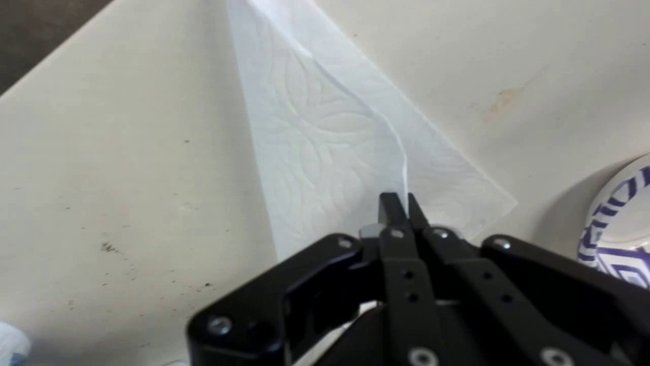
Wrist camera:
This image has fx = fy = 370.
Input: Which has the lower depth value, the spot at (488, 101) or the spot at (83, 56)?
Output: Closer: the spot at (83, 56)
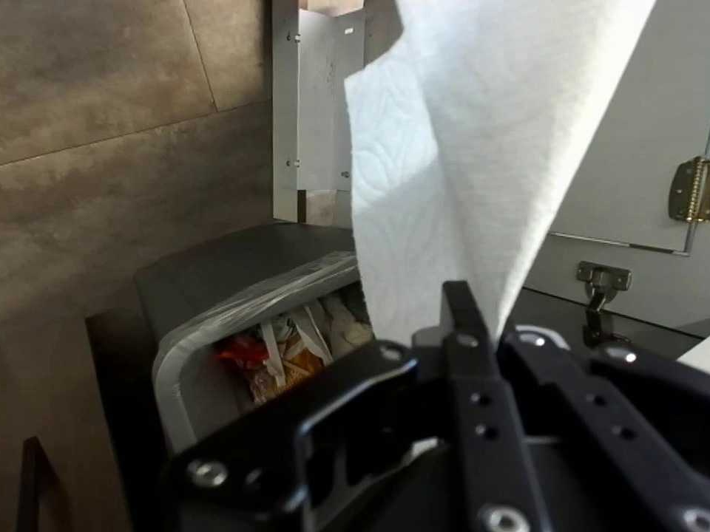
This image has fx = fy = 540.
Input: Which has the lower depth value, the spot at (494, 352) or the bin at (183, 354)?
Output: Closer: the spot at (494, 352)
